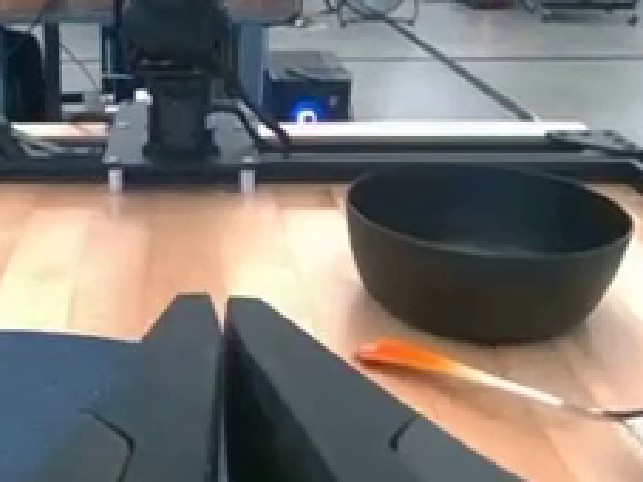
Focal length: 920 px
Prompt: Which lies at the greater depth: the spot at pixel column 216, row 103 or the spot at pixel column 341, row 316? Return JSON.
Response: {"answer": "spot at pixel column 216, row 103"}

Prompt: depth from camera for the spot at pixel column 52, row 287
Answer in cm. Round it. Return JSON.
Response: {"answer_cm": 59}

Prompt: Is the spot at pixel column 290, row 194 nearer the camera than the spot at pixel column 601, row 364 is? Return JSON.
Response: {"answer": false}

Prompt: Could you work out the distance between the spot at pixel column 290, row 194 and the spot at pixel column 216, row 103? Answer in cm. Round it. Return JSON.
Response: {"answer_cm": 10}

